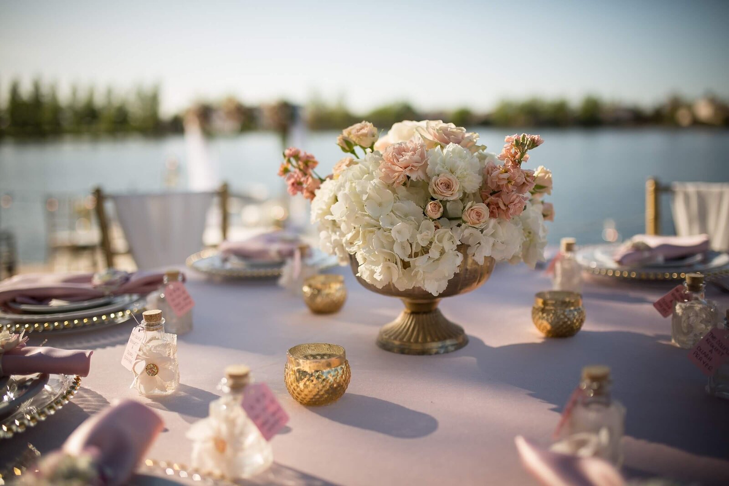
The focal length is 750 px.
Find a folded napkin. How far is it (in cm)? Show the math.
Pixel: (659, 248)
Opposite edges: (613, 256), (709, 242)
Apparent size = √((709 − 613)² + (256 − 242)²) = 97 px
Real size ≈ 19.0 cm
Depth = focal length × real size ÷ apparent size = 750 × 19.0 ÷ 97 = 146.9 cm
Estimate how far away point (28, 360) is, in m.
0.956
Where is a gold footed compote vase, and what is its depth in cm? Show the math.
Pixel: (426, 312)
Opposite edges: (378, 345), (495, 262)
Apparent size = √((495 − 378)² + (345 − 262)²) = 143 px
Real size ≈ 22.1 cm
Depth = focal length × real size ÷ apparent size = 750 × 22.1 ÷ 143 = 115.9 cm
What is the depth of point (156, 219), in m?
2.042
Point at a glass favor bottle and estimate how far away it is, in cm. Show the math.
Pixel: (229, 433)
Opposite edges: (228, 366), (231, 478)
Apparent size = √((231 − 228)² + (478 − 366)²) = 112 px
Real size ≈ 12.4 cm
Depth = focal length × real size ÷ apparent size = 750 × 12.4 ÷ 112 = 83.0 cm
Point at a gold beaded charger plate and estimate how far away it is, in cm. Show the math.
Pixel: (249, 269)
Opposite edges: (187, 264), (335, 264)
Apparent size = 335 − 187 = 148 px
Real size ≈ 32.1 cm
Depth = focal length × real size ÷ apparent size = 750 × 32.1 ÷ 148 = 162.7 cm
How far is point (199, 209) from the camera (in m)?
2.095
